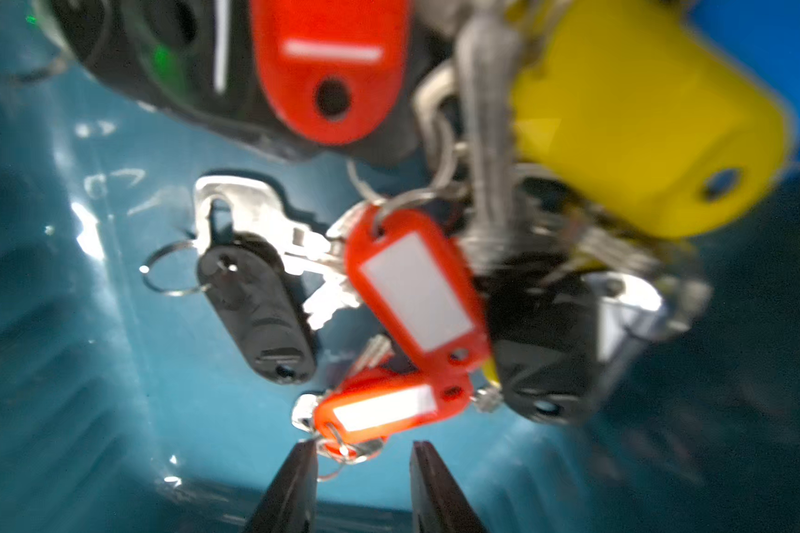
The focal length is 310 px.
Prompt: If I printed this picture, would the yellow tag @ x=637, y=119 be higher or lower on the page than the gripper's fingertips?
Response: Higher

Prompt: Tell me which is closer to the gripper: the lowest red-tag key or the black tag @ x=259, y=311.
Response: The lowest red-tag key

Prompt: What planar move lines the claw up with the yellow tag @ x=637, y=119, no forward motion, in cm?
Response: 4 cm right and 9 cm up

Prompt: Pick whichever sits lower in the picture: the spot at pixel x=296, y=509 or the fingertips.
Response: The spot at pixel x=296, y=509

